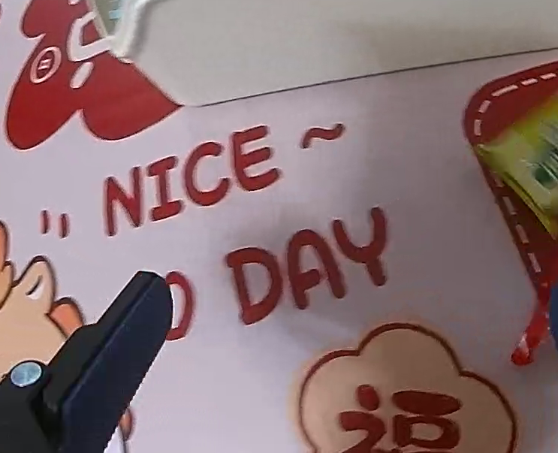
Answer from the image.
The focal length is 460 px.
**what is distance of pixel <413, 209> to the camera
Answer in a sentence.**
Looking through the camera, pixel <413, 209> is about 18.3cm away.

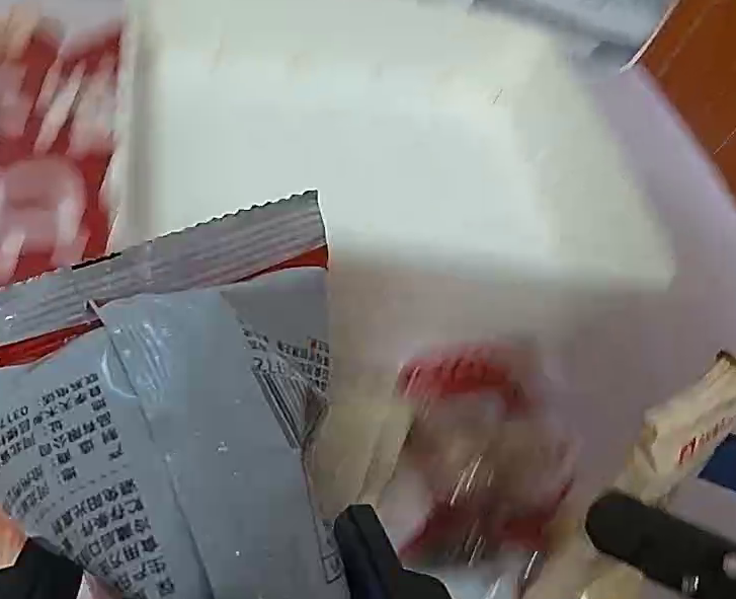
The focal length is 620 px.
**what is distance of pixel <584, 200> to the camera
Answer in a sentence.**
Looking through the camera, pixel <584, 200> is about 39.4cm away.

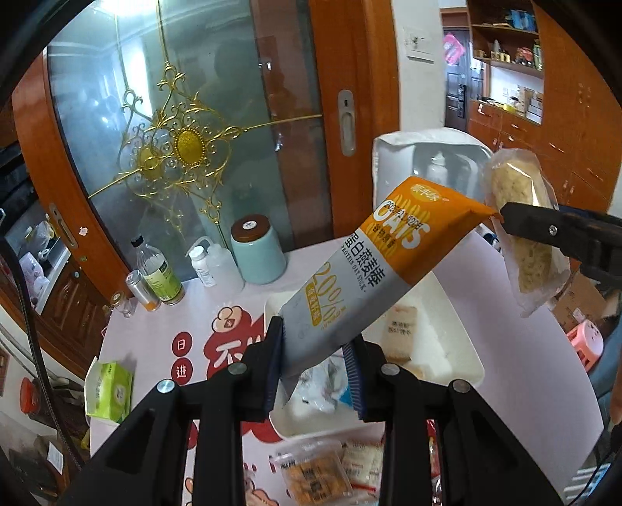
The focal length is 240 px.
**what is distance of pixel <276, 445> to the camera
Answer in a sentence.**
Looking through the camera, pixel <276, 445> is about 29.4cm away.

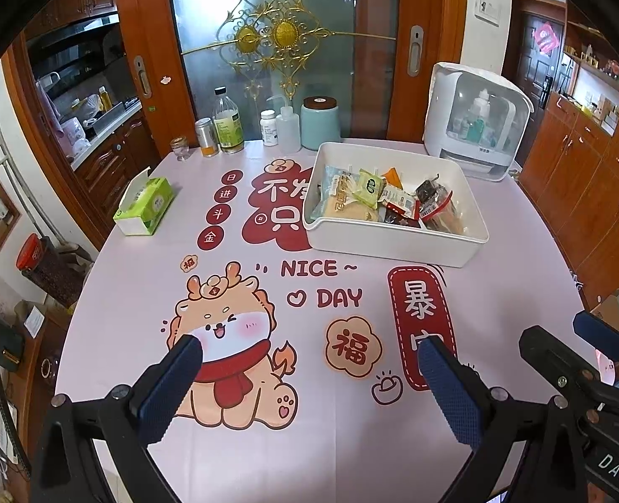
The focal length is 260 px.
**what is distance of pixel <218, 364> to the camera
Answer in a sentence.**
Looking through the camera, pixel <218, 364> is about 32.2cm away.

